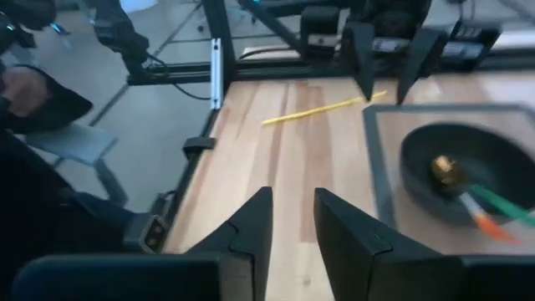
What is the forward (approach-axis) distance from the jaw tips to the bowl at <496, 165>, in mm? 226 millimetres.
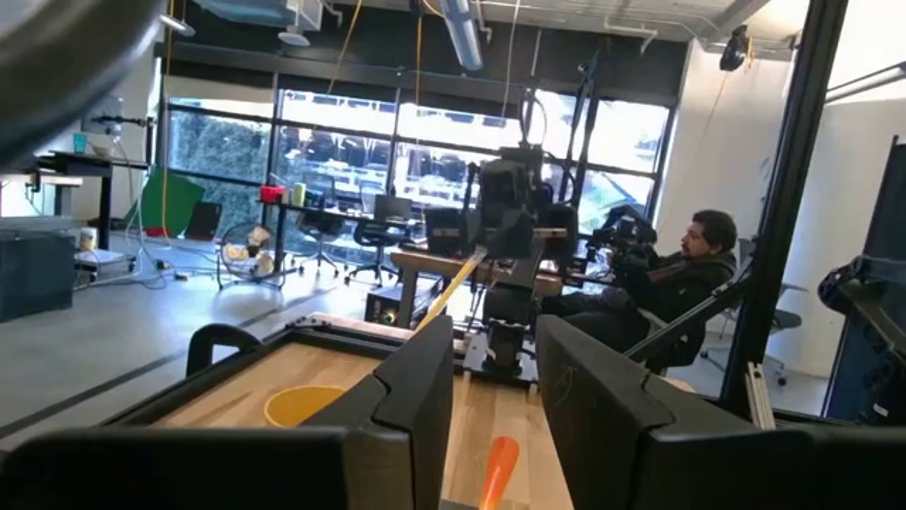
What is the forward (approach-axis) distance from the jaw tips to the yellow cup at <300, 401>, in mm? 228 millimetres.
